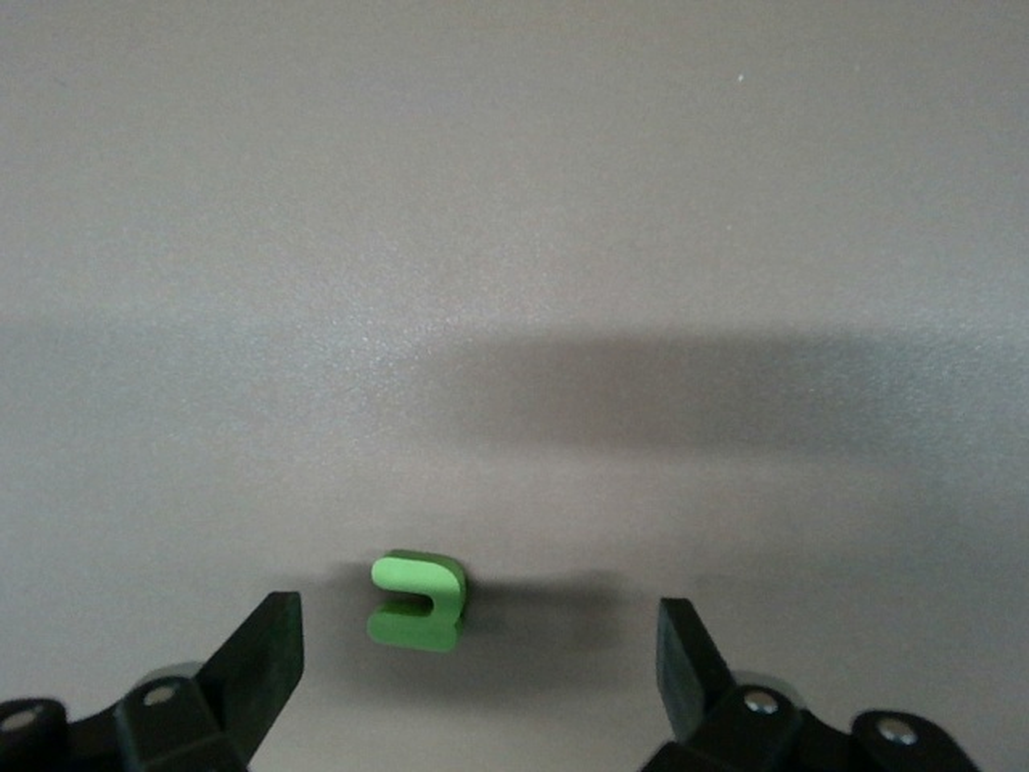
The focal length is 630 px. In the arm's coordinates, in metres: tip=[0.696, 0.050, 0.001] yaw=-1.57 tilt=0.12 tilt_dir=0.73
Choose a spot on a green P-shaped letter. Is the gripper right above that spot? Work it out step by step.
Green P-shaped letter: pixel (426, 626)
Going straight down, the gripper lands at: (482, 622)
Offset right in the image: about -0.014 m
Offset up in the image: about 0.002 m
Image right, in the arm's axes = (cos(yaw), sin(yaw)) = (cos(-1.57), sin(-1.57)) = (0.001, -1.000)
Image up, in the arm's axes = (-sin(yaw), cos(yaw)) = (1.000, 0.001)
Move = offset right * image right + offset up * image up = -0.014 * (0.001, -1.000) + 0.002 * (1.000, 0.001) = (0.002, 0.014) m
New position = tip + move = (0.696, 0.050) + (0.002, 0.014) = (0.698, 0.064) m
Distance to move = sqrt(0.002^2 + 0.014^2) = 0.014 m
Lined up (within 0.02 m)? 0.014 < 0.02, so yes
